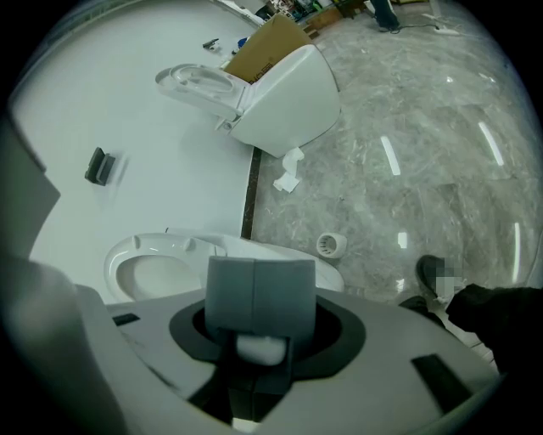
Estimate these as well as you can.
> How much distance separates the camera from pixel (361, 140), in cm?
Approx. 50.0 cm.
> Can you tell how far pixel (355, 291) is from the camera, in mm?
Approx. 432 mm.
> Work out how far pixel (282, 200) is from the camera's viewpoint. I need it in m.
Approx. 0.832 m.
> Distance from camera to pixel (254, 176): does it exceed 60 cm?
Yes.
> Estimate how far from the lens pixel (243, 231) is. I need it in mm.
Approx. 961 mm.
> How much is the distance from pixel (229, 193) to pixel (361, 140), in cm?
Approx. 87.9 cm.
